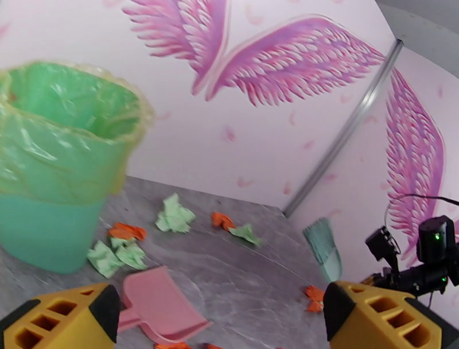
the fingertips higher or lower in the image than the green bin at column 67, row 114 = lower
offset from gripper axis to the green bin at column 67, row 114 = 0.267 m left, then 0.029 m up
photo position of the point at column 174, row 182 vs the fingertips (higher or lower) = higher
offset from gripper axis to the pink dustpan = 0.113 m left, then 0.275 m down
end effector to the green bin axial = 0.290 m
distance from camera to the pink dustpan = 0.357 m
